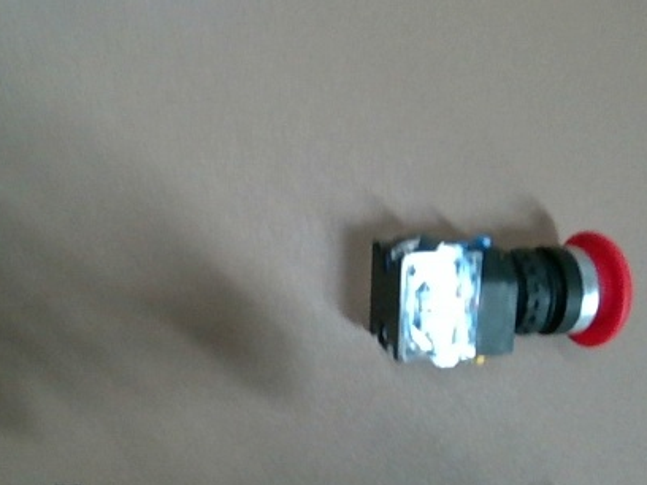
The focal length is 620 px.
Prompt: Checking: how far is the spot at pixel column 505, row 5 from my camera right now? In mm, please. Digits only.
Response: 204

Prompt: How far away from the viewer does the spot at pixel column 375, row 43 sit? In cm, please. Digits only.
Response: 19.4

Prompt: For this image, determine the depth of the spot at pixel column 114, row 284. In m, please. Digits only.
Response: 0.182

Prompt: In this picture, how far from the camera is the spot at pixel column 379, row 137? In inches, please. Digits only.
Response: 7.8

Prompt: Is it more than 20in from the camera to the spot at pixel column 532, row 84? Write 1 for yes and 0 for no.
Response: 0

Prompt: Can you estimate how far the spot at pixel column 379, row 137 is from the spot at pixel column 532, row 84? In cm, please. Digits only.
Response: 5.6

